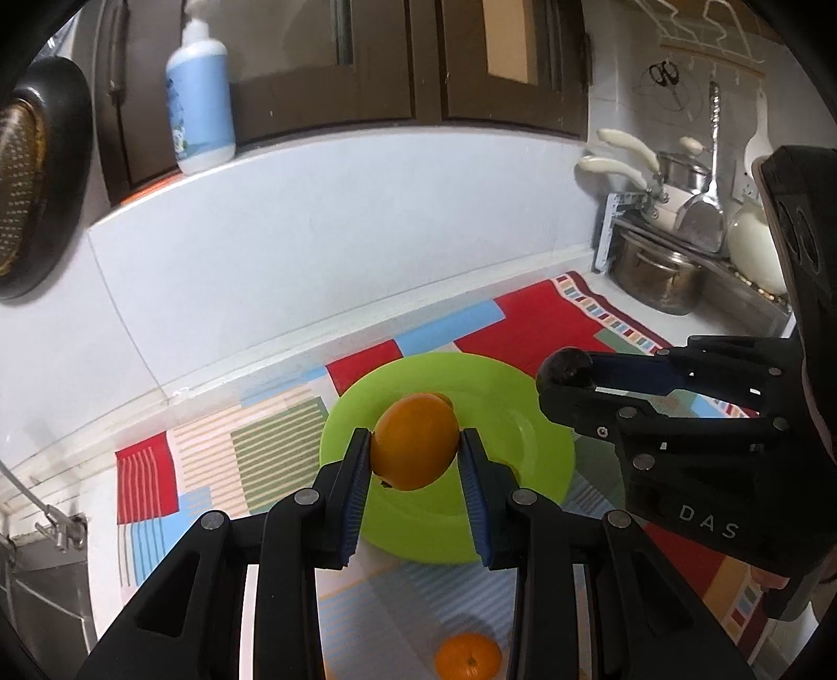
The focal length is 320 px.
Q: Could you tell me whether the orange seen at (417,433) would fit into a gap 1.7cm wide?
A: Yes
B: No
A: B: No
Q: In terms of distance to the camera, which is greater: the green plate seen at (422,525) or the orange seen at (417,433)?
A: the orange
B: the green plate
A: B: the green plate
